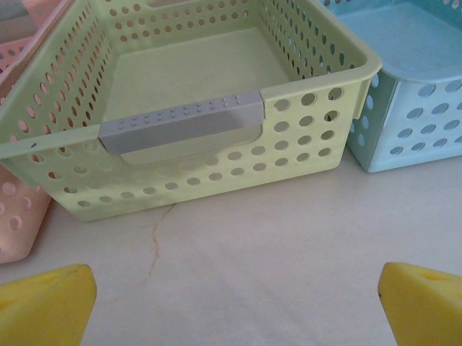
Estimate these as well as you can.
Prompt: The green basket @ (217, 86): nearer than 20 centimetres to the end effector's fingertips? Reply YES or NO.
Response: NO

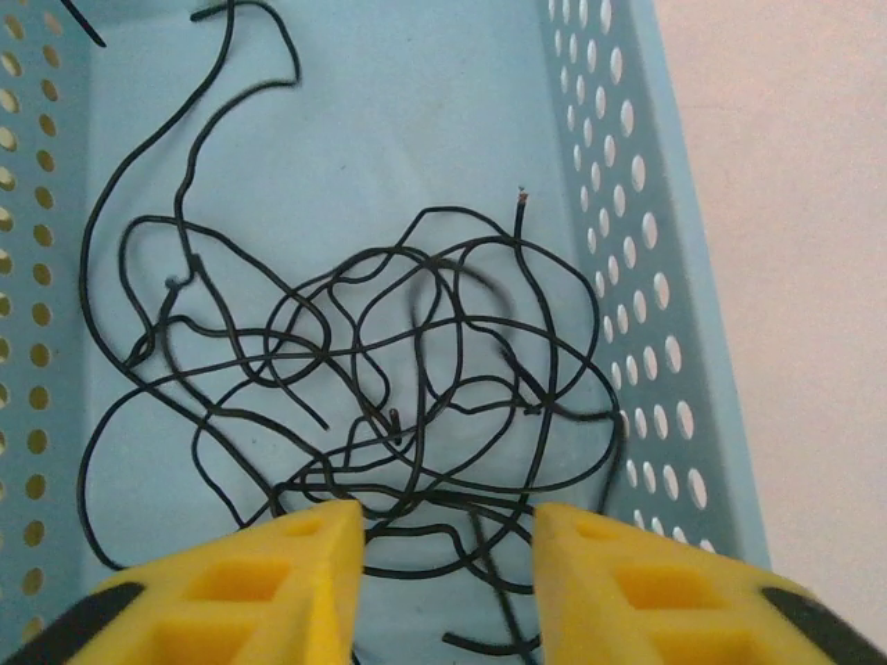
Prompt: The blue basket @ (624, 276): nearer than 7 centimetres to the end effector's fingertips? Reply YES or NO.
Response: NO

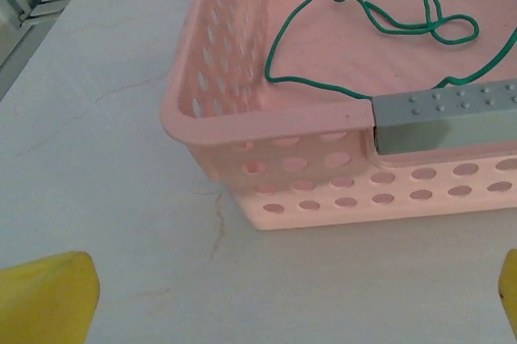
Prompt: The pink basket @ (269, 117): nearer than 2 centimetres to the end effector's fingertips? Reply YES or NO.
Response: NO

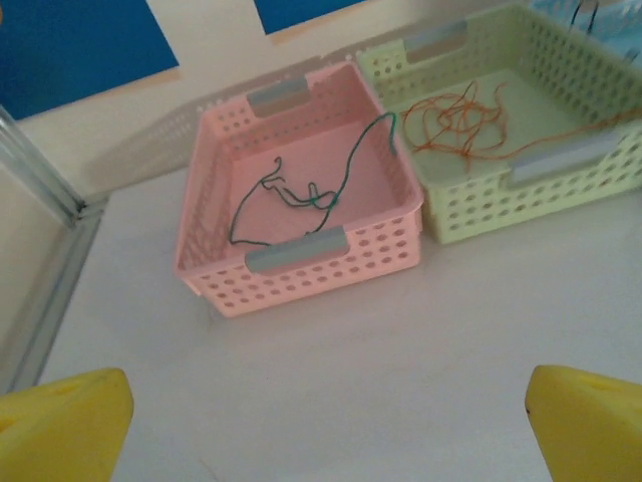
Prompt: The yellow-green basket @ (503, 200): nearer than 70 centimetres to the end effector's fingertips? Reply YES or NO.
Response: YES

